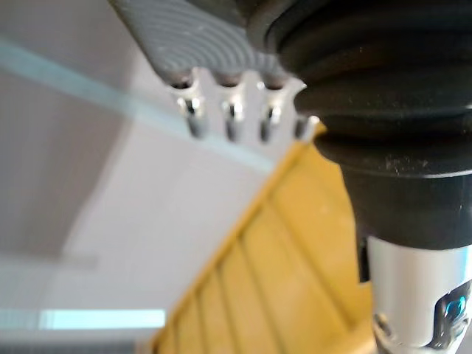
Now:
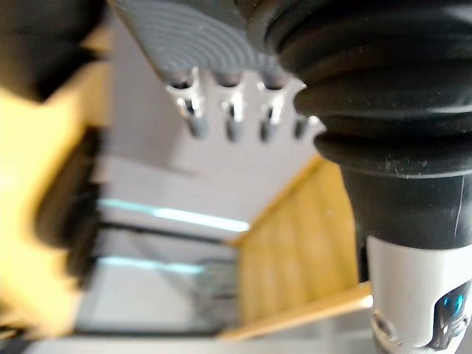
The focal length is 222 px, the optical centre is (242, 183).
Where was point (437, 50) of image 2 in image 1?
on the gripper
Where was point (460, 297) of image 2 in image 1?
on the gripper
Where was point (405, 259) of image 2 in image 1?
on the gripper
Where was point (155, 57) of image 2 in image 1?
on the gripper
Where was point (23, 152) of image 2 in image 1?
out of view
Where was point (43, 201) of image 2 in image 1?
out of view
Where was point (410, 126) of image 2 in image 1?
on the gripper
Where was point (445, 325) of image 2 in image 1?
on the gripper
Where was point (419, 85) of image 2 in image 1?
on the gripper
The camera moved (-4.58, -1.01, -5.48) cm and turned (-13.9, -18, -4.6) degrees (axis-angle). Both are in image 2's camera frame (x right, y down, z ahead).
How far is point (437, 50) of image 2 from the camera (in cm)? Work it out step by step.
Same point in image 1: it moves with the camera, so can't triangulate
Depth ≈ 4.9 cm
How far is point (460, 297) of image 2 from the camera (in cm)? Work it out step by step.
Same point in image 1: it moves with the camera, so can't triangulate
Depth ≈ 7.1 cm
